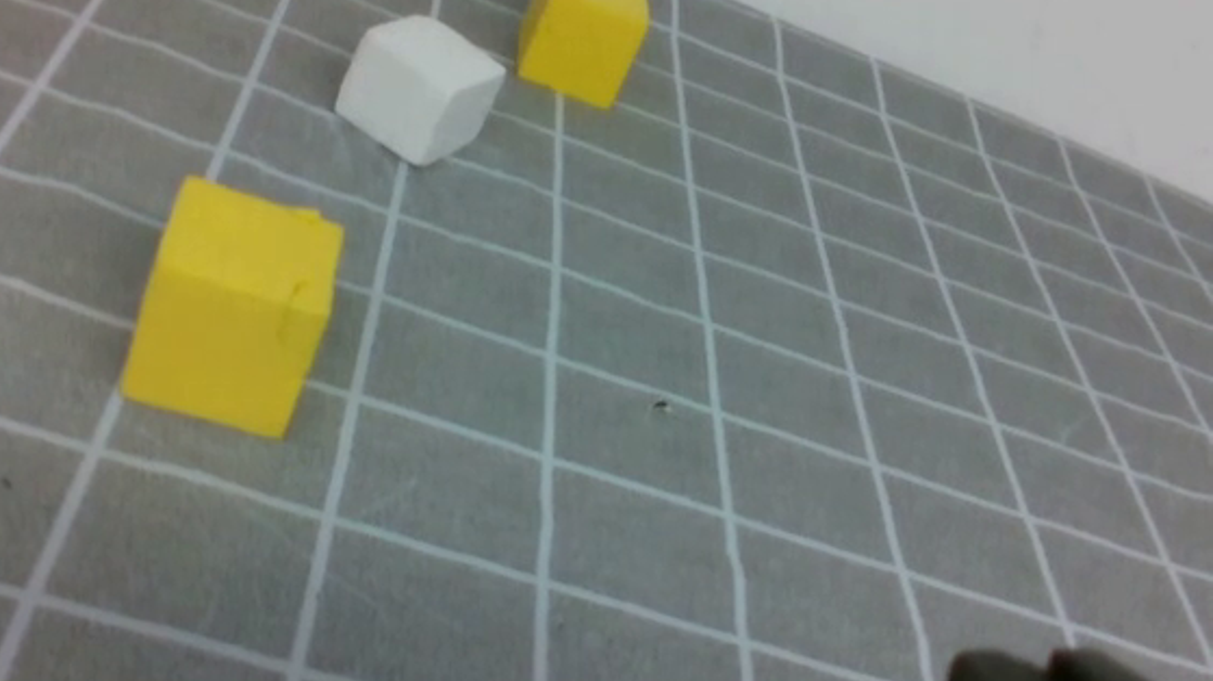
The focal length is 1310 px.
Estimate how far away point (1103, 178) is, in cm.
57.8
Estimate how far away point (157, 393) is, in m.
0.27
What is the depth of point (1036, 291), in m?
0.47
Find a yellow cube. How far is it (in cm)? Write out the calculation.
Position in the image: (235, 309)
Opposite edges: (204, 417), (267, 200)
Apparent size = √((267 - 204)² + (417 - 200)²) = 226 px
Physical size ≈ 4.7 cm
Distance from the camera = focal length × physical size / apparent size = 1310 × 4.7 / 226 = 27.2 cm
